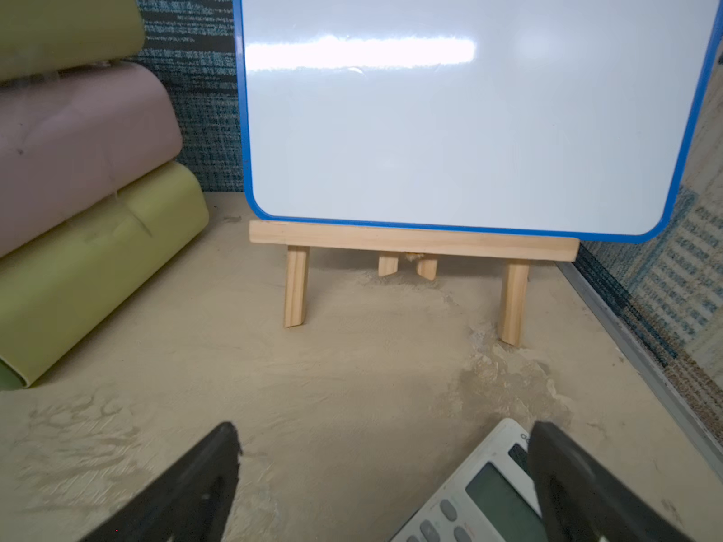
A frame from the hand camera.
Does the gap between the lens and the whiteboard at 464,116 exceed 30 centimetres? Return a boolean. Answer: False
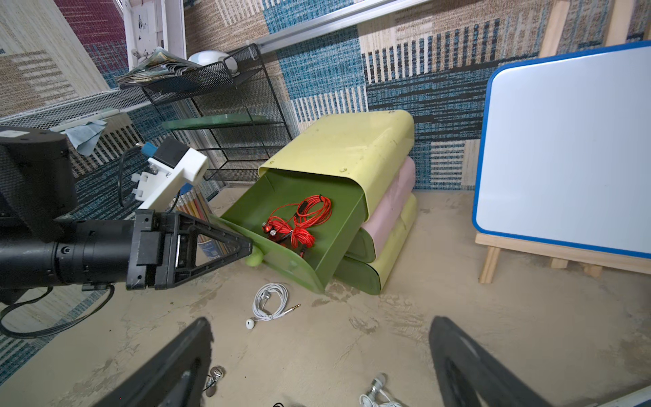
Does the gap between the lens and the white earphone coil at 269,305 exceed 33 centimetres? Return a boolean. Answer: True
